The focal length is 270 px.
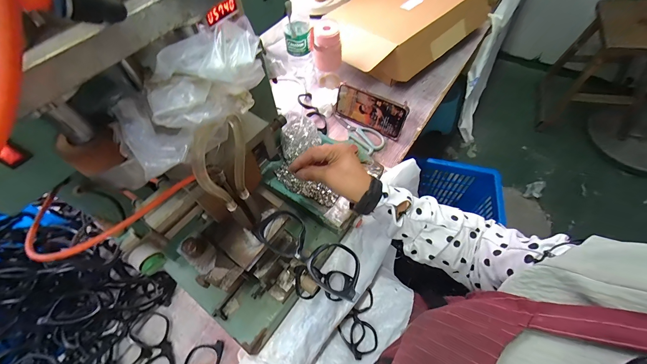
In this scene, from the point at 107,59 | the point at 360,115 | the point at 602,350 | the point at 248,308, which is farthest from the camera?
the point at 360,115

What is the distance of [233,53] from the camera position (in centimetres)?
14.3

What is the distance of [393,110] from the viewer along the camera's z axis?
0.58m

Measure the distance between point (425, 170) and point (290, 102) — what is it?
0.59 meters

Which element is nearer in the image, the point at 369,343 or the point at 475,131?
the point at 369,343

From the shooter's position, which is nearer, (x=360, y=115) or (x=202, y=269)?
(x=202, y=269)

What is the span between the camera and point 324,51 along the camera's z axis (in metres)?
0.64

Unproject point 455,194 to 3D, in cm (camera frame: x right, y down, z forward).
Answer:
(54.5, 5.3, 113.4)

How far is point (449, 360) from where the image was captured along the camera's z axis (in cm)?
24.7

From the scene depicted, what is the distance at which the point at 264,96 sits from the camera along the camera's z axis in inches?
17.42

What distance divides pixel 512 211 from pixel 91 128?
5.139 feet

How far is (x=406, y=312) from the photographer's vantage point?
508 millimetres

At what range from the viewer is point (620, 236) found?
1.32m

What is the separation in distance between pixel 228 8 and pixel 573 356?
0.39 metres

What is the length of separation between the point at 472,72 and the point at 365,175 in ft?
2.41

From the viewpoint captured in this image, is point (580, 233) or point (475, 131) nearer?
point (580, 233)

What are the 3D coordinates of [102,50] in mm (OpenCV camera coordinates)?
(-98, -58, 122)

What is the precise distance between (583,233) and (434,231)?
4.549 ft

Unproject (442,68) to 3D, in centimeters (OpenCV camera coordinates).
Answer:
(31.1, -29.7, 71.5)

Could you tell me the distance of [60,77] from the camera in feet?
0.37

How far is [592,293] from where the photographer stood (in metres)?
0.20

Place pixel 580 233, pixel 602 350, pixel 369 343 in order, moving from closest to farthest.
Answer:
1. pixel 602 350
2. pixel 369 343
3. pixel 580 233

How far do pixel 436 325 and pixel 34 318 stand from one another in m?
0.56
